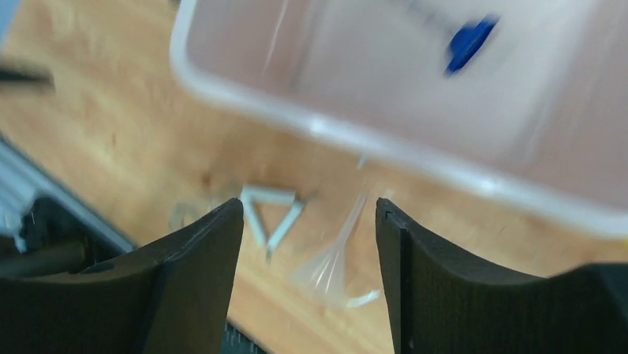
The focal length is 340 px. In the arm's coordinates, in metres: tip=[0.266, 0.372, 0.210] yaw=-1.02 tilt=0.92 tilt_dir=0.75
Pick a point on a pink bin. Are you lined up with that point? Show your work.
Pink bin: pixel (323, 126)
Spot straight below the gripper: (363, 187)
Error right in the picture ≈ -0.005 m
Error up in the picture ≈ 0.041 m
Picture right, in the arm's axes = (cos(yaw), sin(yaw)) = (cos(-1.02), sin(-1.02)) = (0.523, -0.852)
Picture up, in the arm's axes = (-sin(yaw), cos(yaw)) = (0.852, 0.523)
Move = error right × picture right + error up × picture up = -0.005 × (0.523, -0.852) + 0.041 × (0.852, 0.523) = (0.032, 0.026) m
Target = tip + move = (0.266, 0.372) + (0.032, 0.026) = (0.298, 0.398) m
Distance to move = √(0.032² + 0.026²) = 0.041 m
Lined up (within 0.02 m)? 0.041 ≥ 0.02, so no
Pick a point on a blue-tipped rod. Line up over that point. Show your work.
Blue-tipped rod: pixel (469, 41)
Spot straight below the gripper: (363, 187)
Error right in the picture ≈ 0.090 m
Error up in the picture ≈ 0.122 m
Picture right, in the arm's axes = (cos(yaw), sin(yaw)) = (cos(-1.02), sin(-1.02)) = (0.523, -0.852)
Picture up, in the arm's axes = (-sin(yaw), cos(yaw)) = (0.852, 0.523)
Move = error right × picture right + error up × picture up = 0.090 × (0.523, -0.852) + 0.122 × (0.852, 0.523) = (0.151, -0.013) m
Target = tip + move = (0.266, 0.372) + (0.151, -0.013) = (0.417, 0.359) m
Distance to move = √(0.151² + (-0.013)²) = 0.152 m
Lined up to begin with (within 0.02 m)? 0.152 ≥ 0.02, so no
